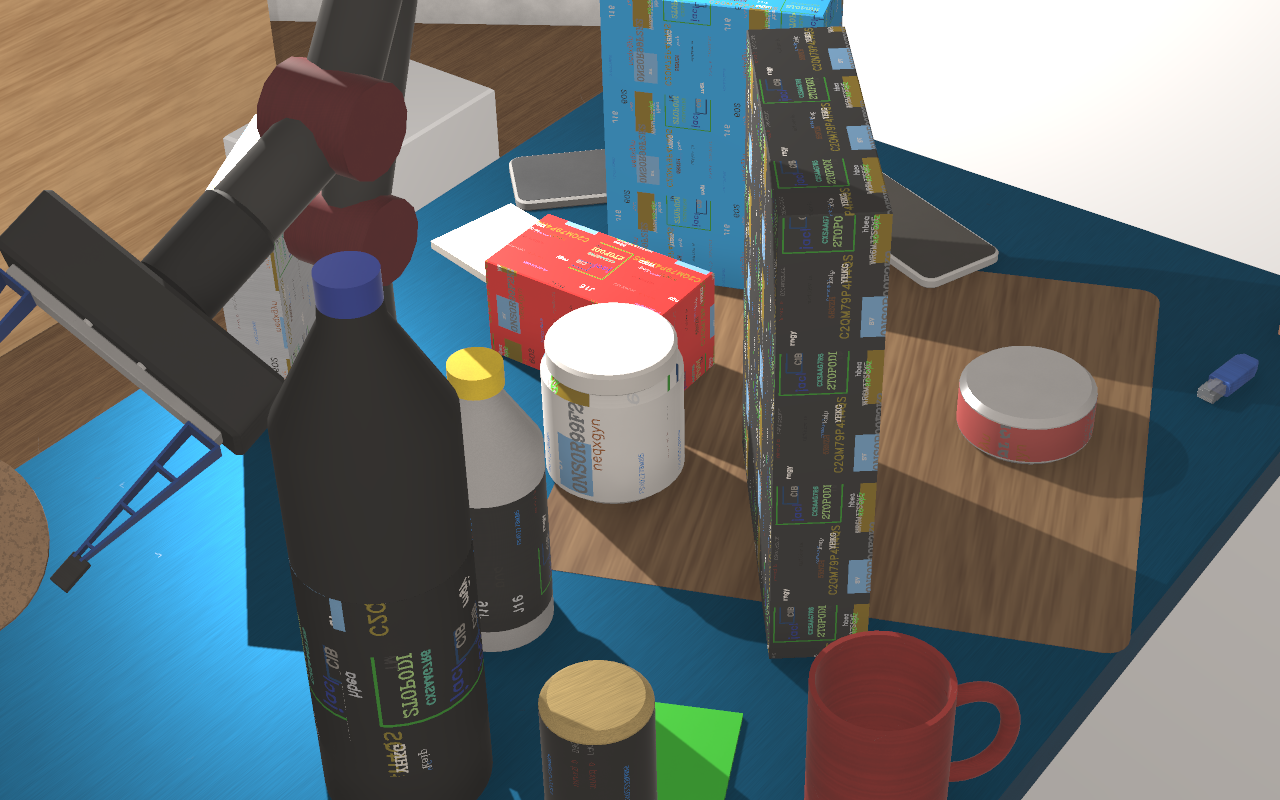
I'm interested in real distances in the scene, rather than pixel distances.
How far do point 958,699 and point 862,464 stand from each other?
13.2 cm

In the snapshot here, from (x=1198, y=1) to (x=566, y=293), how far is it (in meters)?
0.586

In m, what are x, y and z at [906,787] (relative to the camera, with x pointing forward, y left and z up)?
(0.996, -0.128, -0.186)

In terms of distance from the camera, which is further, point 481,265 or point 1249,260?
point 1249,260

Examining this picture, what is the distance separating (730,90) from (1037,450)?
0.307 meters

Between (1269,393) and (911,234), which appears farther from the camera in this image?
(911,234)

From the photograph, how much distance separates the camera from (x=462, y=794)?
105.7cm

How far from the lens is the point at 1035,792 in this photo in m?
2.138

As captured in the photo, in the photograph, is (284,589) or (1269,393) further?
(1269,393)

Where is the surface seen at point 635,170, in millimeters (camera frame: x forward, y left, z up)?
(1408, 3, 155)

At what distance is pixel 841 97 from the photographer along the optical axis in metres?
1.067

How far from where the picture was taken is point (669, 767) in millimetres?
1082

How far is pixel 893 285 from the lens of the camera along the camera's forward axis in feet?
4.732

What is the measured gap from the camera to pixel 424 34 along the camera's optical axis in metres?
3.724

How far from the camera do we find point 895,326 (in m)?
1.402

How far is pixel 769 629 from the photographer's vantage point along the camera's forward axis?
1.135 m

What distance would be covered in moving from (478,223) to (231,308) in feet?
0.888
